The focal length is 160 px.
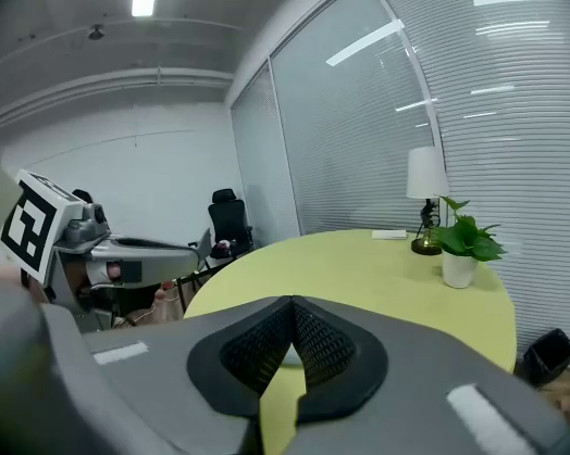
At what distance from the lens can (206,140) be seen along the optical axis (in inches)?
81.13

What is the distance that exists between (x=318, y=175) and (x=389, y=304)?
98.8cm

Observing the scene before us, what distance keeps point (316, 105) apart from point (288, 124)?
12.59 inches

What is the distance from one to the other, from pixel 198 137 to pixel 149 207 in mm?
1182

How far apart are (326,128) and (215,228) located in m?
1.923

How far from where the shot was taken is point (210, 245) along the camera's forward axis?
65.16 inches

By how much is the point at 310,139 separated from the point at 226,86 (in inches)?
75.44

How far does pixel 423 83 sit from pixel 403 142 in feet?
1.040

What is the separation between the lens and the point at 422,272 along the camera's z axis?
40.6 centimetres

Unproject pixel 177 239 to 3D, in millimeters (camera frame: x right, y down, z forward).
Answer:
(-1473, 187, 2065)

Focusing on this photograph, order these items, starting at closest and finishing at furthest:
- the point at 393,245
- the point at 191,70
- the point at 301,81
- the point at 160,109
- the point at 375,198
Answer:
the point at 393,245
the point at 375,198
the point at 301,81
the point at 191,70
the point at 160,109

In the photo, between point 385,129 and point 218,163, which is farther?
point 218,163

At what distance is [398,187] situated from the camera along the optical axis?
2.391 feet

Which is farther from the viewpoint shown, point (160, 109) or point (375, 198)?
point (160, 109)

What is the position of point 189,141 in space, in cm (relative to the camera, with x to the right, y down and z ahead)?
(-135.7, -117.7, 195.5)

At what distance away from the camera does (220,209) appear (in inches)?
87.53

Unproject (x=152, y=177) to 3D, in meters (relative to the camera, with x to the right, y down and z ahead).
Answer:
(-1.750, -0.617, 1.784)

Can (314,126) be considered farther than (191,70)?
No

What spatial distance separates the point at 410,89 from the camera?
49.9 centimetres

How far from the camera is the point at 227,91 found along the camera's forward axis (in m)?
1.927

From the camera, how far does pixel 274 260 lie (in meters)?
0.745

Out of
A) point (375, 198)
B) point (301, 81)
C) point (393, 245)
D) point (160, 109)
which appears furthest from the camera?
point (160, 109)

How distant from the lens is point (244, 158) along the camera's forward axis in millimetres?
2018
